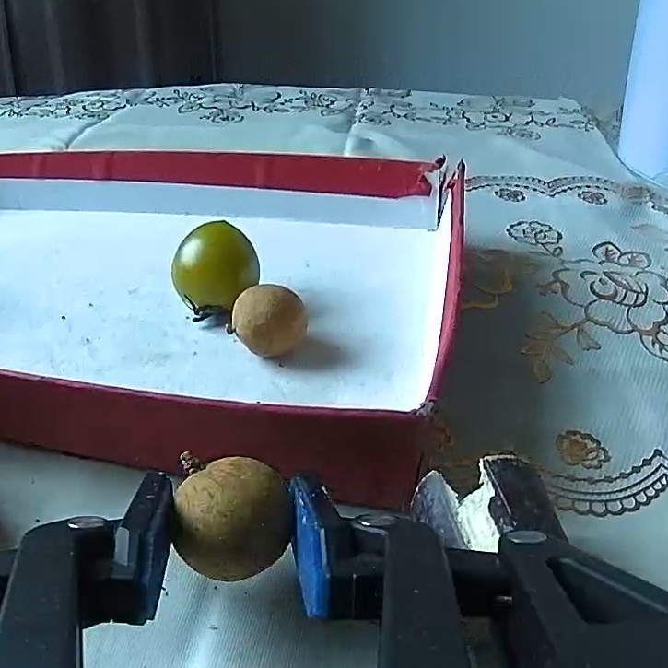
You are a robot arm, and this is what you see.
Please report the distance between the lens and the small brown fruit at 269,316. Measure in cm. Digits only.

23.7

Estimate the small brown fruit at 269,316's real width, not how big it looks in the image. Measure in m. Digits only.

0.026

